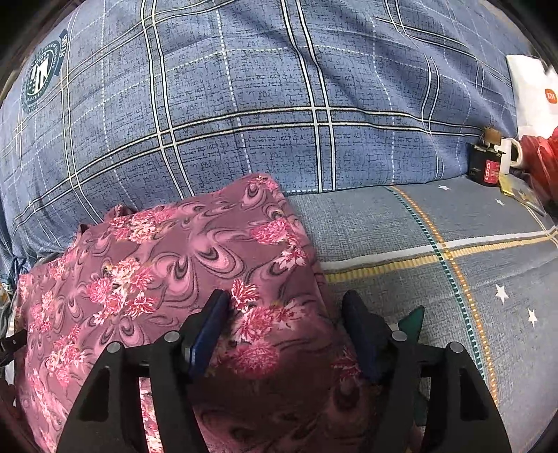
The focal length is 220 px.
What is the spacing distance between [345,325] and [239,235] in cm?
9.7

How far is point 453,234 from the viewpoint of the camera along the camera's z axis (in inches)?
5.82

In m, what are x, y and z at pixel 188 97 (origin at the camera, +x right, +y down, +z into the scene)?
(-0.094, -0.140, 0.167)

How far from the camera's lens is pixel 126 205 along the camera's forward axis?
21.7cm

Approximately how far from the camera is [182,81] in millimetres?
158

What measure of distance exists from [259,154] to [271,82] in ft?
0.251

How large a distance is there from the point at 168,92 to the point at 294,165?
15.9 centimetres

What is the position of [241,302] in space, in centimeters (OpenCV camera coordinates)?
(-2.3, 3.7, 11.4)

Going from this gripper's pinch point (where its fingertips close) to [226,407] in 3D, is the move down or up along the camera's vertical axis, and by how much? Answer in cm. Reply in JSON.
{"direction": "down", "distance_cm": 4.1}

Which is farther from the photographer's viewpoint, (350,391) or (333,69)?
(333,69)

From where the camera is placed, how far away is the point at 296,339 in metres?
0.094

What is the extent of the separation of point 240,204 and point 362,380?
16.2 cm

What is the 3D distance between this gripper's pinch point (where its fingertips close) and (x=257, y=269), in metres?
0.023

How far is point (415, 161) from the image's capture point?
0.212 metres

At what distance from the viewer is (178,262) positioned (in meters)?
0.145

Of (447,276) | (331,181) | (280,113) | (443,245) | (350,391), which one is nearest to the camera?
(350,391)

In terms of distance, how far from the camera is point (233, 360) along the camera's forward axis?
89mm

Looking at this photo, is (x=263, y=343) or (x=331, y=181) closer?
(x=263, y=343)

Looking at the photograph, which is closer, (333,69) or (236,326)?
(236,326)

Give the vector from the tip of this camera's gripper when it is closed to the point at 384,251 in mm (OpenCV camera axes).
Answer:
(77, -25, 22)

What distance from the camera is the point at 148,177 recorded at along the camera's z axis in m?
0.204

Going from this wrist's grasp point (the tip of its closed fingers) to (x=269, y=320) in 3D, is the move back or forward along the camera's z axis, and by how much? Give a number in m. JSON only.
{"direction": "back", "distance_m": 0.025}

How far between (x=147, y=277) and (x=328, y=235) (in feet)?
0.482

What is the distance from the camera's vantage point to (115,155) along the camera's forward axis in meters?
0.181

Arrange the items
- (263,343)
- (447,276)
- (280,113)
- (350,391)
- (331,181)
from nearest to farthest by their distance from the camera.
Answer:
(350,391), (263,343), (447,276), (280,113), (331,181)

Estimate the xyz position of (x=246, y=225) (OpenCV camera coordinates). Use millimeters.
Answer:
(-28, -8, 163)

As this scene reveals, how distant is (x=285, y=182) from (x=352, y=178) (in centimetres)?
7.5
